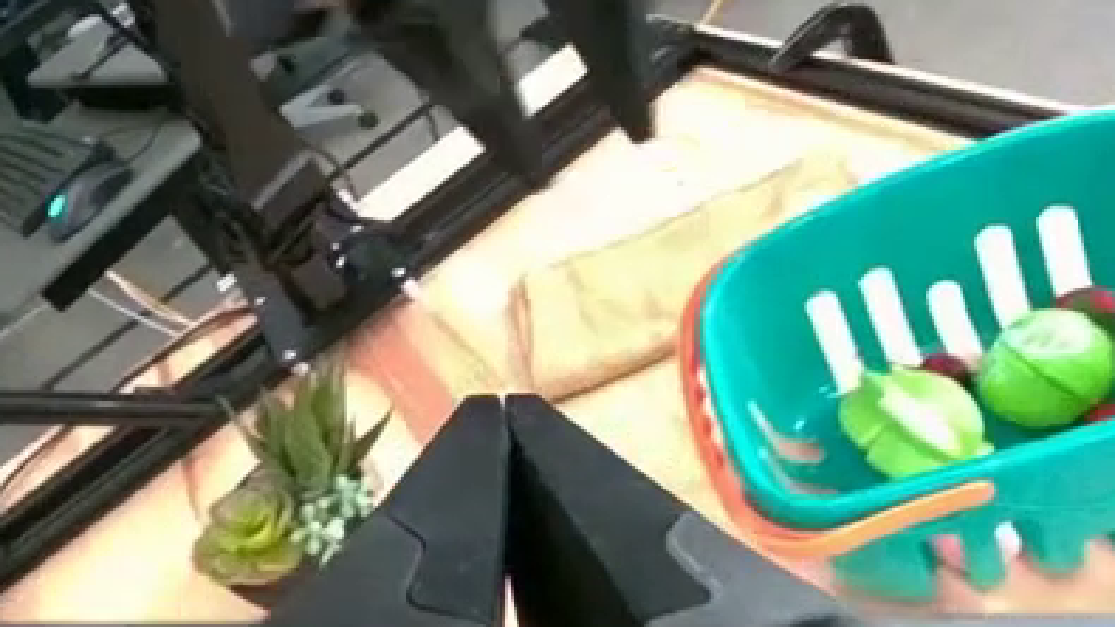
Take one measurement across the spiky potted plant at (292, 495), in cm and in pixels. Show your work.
Actual size ≈ 13.3 cm
Opposite edges: (262, 602), (330, 366)
Size in pixels = √((330 - 262)² + (602 - 366)²) = 246 px
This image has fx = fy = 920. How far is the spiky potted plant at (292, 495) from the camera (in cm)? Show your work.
Distance from the camera = focal length · actual size / size in pixels = 920 · 13.3 / 246 = 49.7 cm
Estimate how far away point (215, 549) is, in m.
0.500
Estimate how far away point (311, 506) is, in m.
0.496
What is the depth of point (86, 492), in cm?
73.5
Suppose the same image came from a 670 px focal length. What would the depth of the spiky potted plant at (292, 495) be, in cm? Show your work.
Distance from the camera = focal length · actual size / size in pixels = 670 · 13.3 / 246 = 36.2 cm
